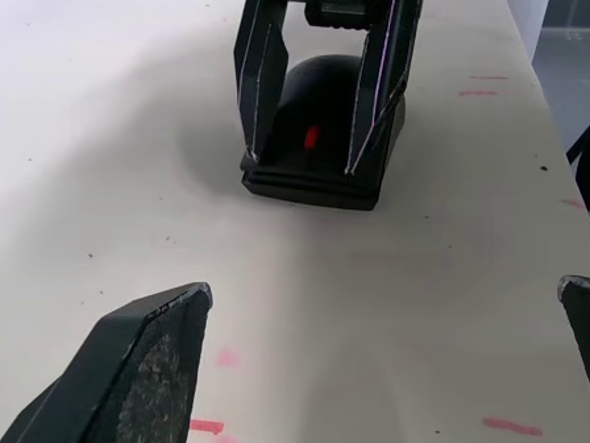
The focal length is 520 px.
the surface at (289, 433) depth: 14.4 cm
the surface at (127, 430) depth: 6.6 cm
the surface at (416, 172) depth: 23.0 cm
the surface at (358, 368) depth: 15.8 cm
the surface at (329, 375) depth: 15.7 cm
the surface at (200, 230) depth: 20.9 cm
